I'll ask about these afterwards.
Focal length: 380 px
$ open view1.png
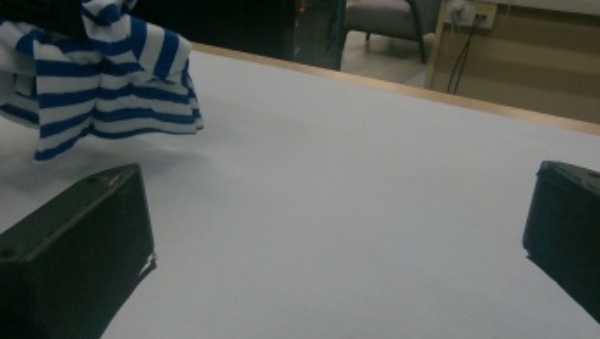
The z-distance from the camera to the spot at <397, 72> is 304.9 centimeters.
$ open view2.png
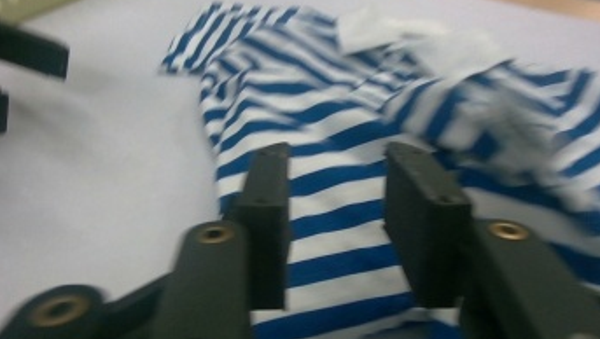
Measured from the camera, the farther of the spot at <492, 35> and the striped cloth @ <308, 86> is the spot at <492, 35>.
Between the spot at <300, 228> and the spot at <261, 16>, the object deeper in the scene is the spot at <261, 16>.
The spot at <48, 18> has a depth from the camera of 37.5 centimeters.
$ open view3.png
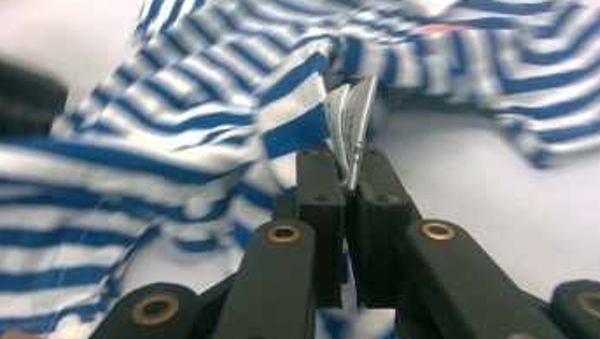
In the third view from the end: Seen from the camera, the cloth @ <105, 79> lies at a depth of 25.1 centimeters.
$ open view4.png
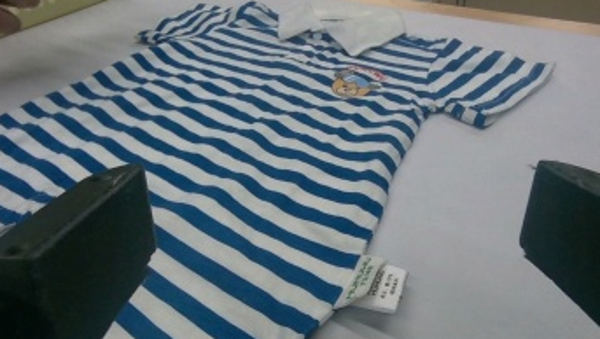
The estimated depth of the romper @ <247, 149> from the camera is 25.2 centimeters.
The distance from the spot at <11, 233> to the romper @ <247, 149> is 19.2 centimeters.
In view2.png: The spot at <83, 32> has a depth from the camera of 35.2 centimeters.
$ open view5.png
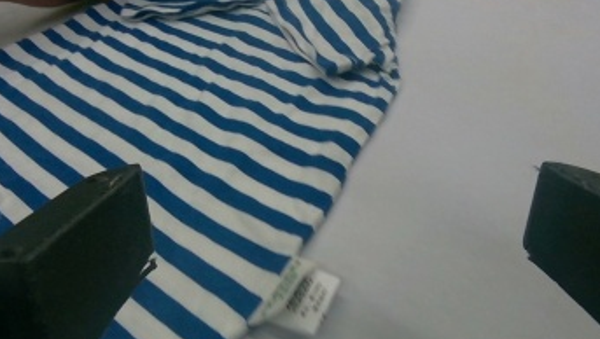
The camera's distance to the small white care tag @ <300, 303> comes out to 13.8 centimeters.
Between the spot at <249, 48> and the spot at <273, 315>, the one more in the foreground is the spot at <273, 315>.
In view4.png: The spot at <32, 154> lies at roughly 26.1 centimeters from the camera.
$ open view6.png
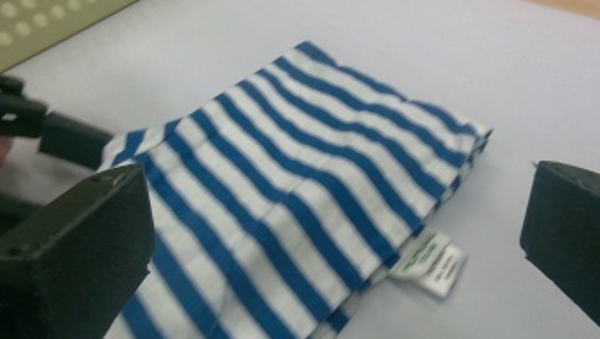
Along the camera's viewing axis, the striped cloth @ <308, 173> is 18.7 centimeters out.
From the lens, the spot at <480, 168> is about 19.8 centimeters away.
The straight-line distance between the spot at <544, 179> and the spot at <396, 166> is 9.8 centimeters.
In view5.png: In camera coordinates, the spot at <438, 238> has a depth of 15.8 centimeters.
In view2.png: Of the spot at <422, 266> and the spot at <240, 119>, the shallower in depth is the spot at <422, 266>.
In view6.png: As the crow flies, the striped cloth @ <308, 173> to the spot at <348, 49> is 13.5 centimeters.
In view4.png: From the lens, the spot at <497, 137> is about 25.1 centimeters away.
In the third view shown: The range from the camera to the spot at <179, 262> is 16.1 centimeters.
